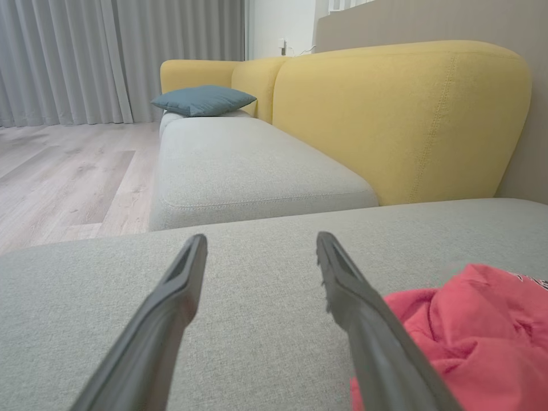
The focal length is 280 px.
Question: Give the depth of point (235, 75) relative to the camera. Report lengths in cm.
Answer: About 246.2 centimetres.

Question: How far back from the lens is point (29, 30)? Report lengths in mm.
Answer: About 2678 millimetres.

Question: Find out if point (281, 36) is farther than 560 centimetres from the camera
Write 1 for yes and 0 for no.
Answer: 0

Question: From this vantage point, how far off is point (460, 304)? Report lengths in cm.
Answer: About 19.6 centimetres.

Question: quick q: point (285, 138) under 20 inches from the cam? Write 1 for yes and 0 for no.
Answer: 0

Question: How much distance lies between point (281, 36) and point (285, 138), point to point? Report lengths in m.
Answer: About 1.569 metres.

